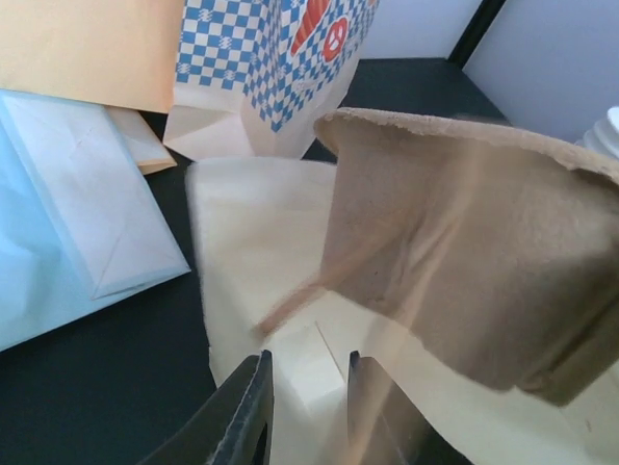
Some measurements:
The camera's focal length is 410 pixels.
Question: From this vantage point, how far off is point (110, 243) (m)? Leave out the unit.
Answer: 0.353

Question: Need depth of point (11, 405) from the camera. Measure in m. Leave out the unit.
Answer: 0.307

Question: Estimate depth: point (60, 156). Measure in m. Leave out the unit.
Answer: 0.365

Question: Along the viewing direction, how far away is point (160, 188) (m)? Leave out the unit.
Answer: 0.458

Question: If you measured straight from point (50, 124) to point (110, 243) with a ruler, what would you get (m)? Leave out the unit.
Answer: 0.130

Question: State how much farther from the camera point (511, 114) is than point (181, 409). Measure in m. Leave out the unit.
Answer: 0.473

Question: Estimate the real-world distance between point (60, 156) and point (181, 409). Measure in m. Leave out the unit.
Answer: 0.248

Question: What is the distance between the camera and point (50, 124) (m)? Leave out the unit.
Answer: 0.374

